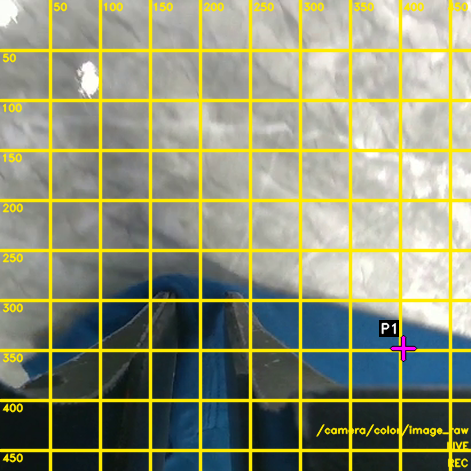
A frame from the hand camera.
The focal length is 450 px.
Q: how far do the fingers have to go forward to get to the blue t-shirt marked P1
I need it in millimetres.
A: 33 millimetres
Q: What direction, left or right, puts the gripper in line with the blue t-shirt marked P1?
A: Right
